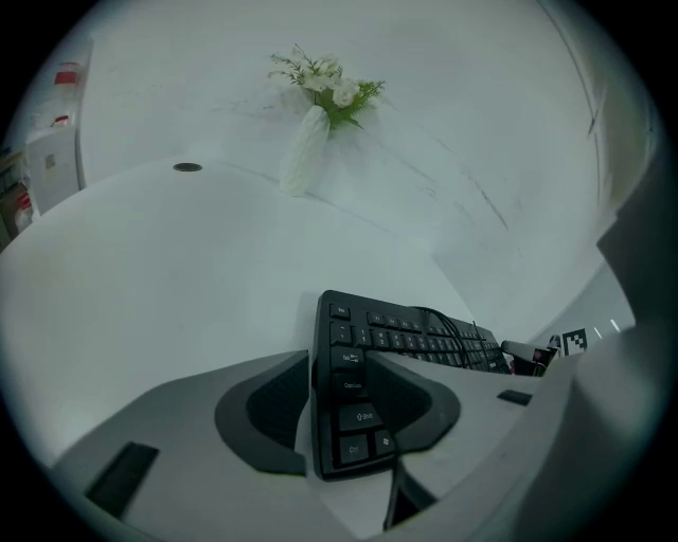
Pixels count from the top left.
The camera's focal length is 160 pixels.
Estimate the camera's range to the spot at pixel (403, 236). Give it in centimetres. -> 52.6 centimetres
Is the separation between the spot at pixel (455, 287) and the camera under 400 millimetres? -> No
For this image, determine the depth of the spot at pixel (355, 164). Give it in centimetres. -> 37.7 centimetres
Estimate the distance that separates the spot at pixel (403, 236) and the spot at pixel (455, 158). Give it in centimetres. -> 30.3 centimetres
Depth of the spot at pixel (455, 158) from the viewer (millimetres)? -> 357 millimetres
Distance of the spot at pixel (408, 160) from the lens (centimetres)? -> 37.0 centimetres
